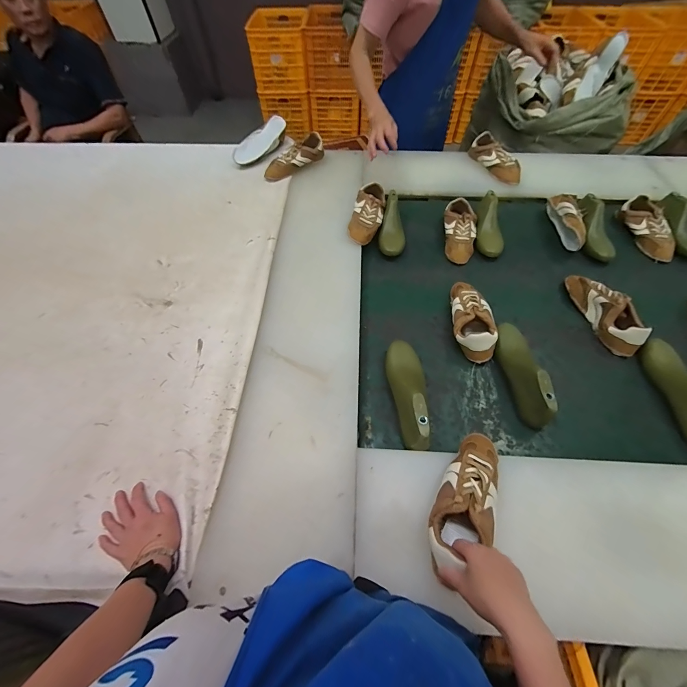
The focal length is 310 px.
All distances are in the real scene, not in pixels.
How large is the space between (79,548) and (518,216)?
1309mm

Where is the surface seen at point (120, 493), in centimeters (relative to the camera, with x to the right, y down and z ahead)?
(-37.8, 25.4, 51.7)

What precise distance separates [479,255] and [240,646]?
3.112 feet

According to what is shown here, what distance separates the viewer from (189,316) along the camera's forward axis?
2.381ft

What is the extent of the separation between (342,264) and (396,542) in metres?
0.611

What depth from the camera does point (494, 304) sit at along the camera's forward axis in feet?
2.581

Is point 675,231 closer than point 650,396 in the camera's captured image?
No

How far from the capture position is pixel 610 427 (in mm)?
606

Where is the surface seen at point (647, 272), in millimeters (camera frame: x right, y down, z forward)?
(855, -201, 858)

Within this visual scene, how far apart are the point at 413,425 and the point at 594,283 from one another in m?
0.601

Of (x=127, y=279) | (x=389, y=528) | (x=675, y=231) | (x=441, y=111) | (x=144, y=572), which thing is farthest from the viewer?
(x=441, y=111)

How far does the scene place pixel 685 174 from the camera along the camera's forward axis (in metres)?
1.085

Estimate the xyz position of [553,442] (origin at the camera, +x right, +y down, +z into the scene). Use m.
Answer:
(0.417, 0.197, 0.607)

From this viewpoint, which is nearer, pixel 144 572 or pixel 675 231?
pixel 144 572

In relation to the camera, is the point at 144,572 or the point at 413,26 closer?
the point at 144,572

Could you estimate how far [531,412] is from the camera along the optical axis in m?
0.591

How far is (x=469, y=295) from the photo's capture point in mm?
748

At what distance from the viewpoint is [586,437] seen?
60.5 centimetres

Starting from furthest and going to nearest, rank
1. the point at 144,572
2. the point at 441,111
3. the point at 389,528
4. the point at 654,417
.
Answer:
the point at 441,111, the point at 654,417, the point at 389,528, the point at 144,572

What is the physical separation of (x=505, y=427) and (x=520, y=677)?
399 mm

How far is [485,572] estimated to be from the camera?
35.3 centimetres

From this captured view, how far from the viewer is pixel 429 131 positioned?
3.874 ft

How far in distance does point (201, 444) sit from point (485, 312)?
664 millimetres
